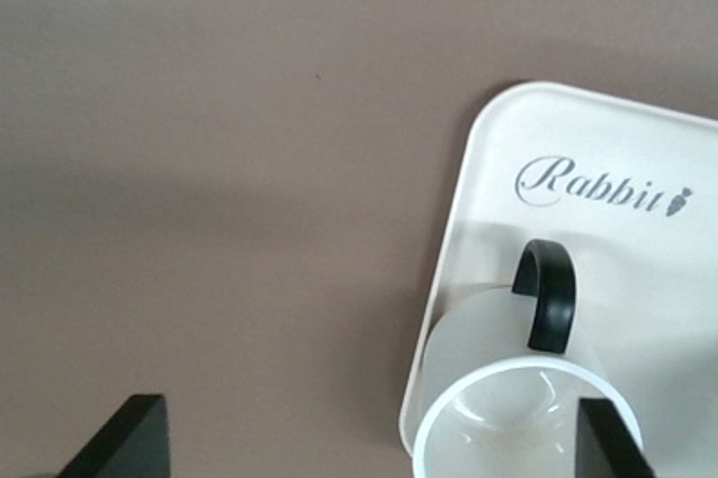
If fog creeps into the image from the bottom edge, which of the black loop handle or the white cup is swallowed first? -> the white cup
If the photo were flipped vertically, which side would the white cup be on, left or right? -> right
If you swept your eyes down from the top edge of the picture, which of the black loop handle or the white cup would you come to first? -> the black loop handle
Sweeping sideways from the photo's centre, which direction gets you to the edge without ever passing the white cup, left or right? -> left
